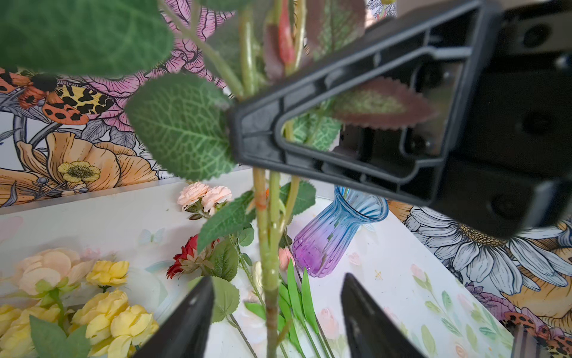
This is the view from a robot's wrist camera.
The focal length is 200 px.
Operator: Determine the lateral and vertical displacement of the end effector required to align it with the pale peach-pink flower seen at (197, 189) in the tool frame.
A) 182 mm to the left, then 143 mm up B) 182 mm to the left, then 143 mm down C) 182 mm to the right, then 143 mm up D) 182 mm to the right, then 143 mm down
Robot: B
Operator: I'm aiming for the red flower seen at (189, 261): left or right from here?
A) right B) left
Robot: B
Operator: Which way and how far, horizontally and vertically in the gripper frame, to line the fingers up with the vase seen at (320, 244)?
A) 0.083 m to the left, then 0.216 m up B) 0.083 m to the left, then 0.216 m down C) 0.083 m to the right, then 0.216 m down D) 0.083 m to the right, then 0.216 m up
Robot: C
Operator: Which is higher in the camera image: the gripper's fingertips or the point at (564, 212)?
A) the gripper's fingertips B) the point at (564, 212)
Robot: B
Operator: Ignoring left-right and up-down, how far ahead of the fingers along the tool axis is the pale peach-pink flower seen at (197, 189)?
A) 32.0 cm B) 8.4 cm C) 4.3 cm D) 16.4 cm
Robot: A
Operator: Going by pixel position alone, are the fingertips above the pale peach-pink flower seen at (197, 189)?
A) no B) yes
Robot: A
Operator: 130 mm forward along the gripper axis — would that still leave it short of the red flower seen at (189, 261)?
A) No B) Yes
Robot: B
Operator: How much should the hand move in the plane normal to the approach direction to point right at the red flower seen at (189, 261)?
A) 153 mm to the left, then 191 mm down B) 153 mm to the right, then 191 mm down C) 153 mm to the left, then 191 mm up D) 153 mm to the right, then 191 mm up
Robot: A
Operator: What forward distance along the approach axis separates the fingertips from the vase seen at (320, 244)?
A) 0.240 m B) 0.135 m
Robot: A
